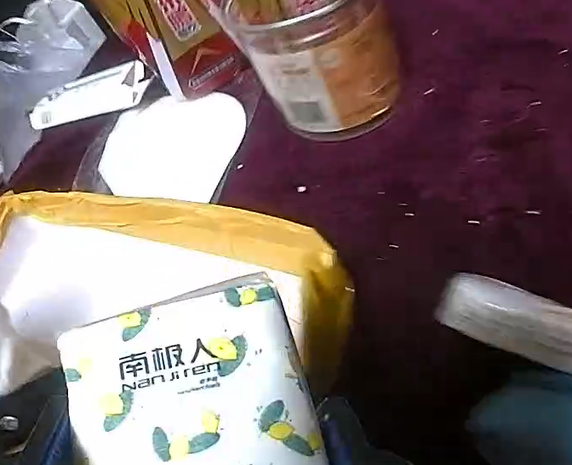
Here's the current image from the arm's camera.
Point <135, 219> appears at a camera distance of 0.257 m.
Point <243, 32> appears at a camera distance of 0.253 m.
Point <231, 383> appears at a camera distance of 0.107 m.
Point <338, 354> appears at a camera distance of 0.211 m.
